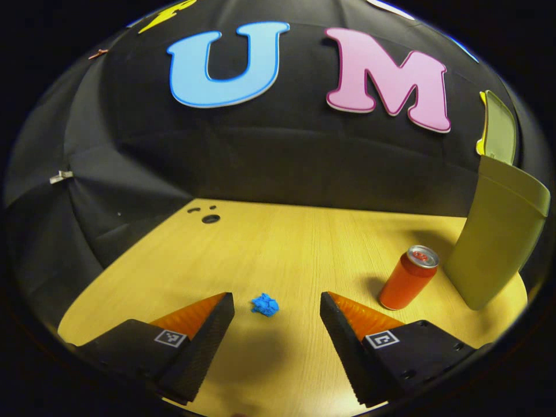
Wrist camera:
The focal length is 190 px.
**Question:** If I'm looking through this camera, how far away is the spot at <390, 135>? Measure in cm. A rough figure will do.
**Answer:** The range from the camera to the spot at <390, 135> is 37 centimeters.

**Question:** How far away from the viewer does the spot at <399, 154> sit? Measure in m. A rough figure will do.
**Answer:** The camera sees the spot at <399, 154> at a depth of 0.39 meters.

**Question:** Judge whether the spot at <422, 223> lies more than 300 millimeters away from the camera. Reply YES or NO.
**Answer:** YES.

